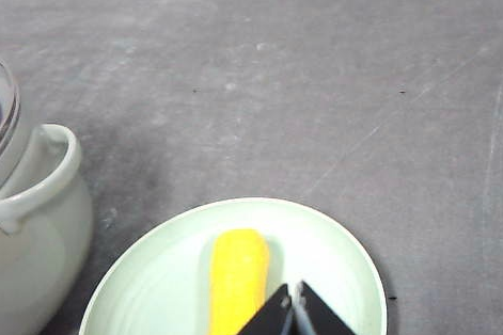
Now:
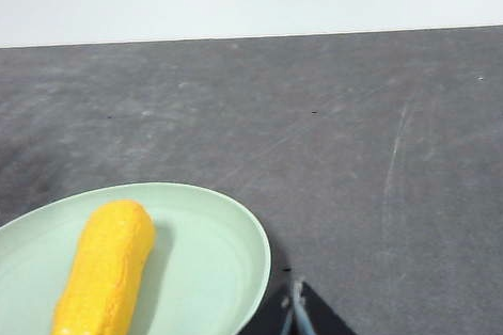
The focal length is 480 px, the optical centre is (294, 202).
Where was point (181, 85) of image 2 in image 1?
[259, 48]
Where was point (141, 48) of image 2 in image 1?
out of view
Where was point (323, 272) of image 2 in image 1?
[427, 303]
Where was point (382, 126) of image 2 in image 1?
[476, 116]
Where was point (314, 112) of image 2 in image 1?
[402, 93]
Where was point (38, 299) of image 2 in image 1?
[175, 317]
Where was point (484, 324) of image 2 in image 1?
out of view
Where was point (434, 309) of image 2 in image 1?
out of view
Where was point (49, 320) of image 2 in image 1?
out of view
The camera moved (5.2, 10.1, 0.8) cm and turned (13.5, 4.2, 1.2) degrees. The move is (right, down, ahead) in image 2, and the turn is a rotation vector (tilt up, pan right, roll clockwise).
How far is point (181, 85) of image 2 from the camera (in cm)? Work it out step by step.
In image 1: (259, 48)
Lens distortion: small
Corrected for the turn = (259, 48) rotated by (-13.5, -4.2, -1.2) degrees = (224, 166)
Disparity in y = 166 - 85 = 81 px
Pixels from centre = 166 - 202 = -36 px
Depth = (focal length · move down - pixels from centre · move ahead) / disparity = (480 · 10.1 - (-36) · 0.8) / 81 = (4848 - (-28.8)) / 81 = 4876.8 / 81 = 60.2 cm
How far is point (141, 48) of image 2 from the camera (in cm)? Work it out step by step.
In image 1: out of view, so can't triangulate
Depth by eye ≈ 75.4 cm
